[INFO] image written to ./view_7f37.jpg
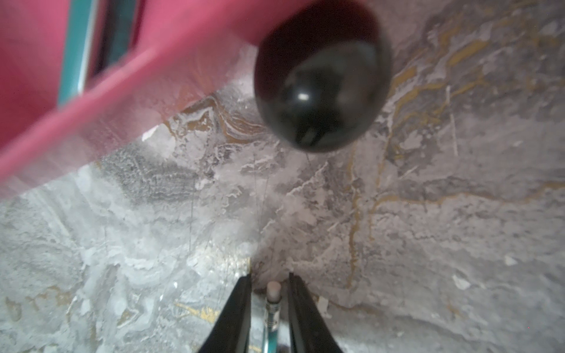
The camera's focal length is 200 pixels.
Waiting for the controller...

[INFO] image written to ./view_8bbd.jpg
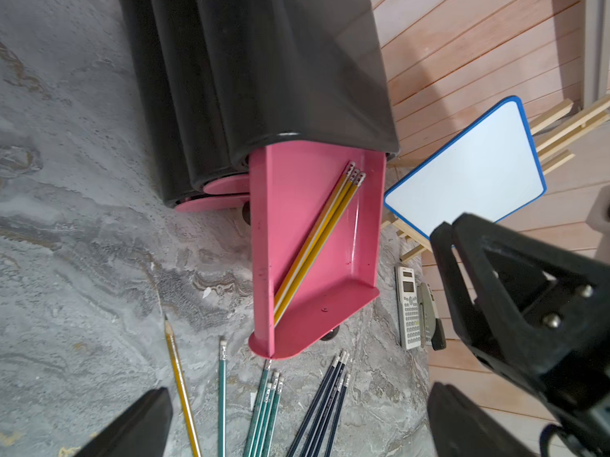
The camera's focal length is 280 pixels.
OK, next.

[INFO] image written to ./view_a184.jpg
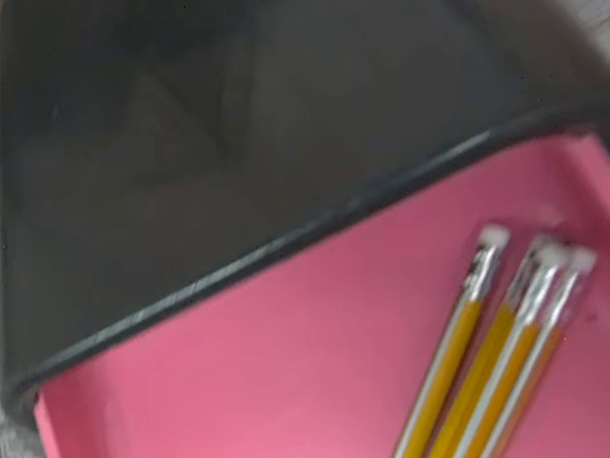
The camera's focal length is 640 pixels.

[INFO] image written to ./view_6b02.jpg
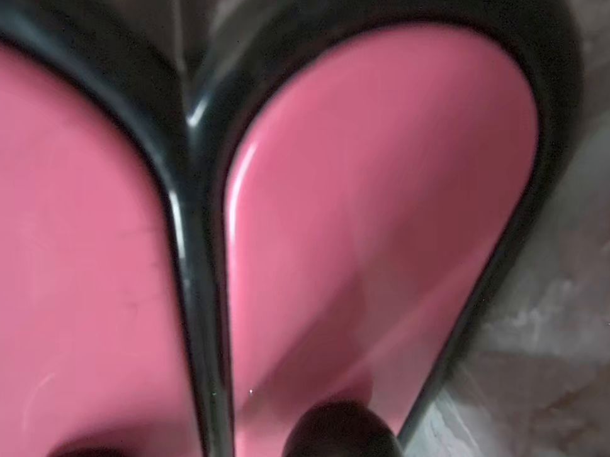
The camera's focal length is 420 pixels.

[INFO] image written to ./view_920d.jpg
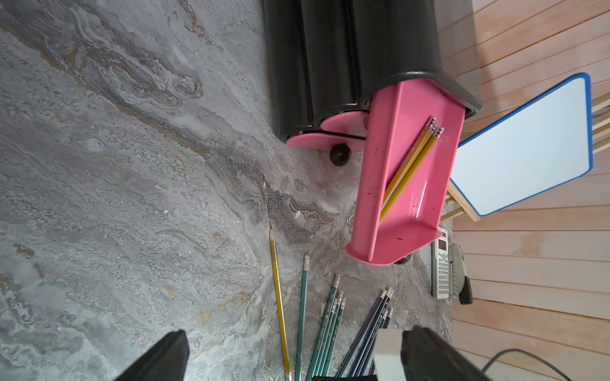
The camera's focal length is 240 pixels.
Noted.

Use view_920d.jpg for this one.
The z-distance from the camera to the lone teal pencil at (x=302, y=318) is 29.4 centimetres.
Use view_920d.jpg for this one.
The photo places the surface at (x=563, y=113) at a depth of 39.3 centimetres.
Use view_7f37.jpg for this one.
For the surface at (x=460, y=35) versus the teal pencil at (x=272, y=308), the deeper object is the teal pencil at (x=272, y=308).
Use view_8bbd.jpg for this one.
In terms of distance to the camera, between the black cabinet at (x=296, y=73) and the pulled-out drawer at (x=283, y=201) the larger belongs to the pulled-out drawer.
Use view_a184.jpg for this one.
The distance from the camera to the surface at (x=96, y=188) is 21.0 centimetres.
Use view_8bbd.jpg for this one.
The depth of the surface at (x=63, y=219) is 21.9 centimetres.
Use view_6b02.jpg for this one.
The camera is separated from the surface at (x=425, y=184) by 6.5 centimetres.
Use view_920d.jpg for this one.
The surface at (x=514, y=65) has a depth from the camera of 55.6 centimetres.
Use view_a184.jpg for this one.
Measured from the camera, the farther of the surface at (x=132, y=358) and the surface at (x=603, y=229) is the surface at (x=132, y=358).
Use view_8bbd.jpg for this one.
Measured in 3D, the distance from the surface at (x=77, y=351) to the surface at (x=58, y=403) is 3.5 centimetres.
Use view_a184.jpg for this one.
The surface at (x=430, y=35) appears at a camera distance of 18.0 centimetres.
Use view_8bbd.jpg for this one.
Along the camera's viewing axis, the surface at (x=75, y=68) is 24.6 centimetres out.
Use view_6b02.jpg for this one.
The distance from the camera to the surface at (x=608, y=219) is 6.7 centimetres.
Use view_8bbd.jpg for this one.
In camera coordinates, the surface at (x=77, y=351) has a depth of 20.9 centimetres.
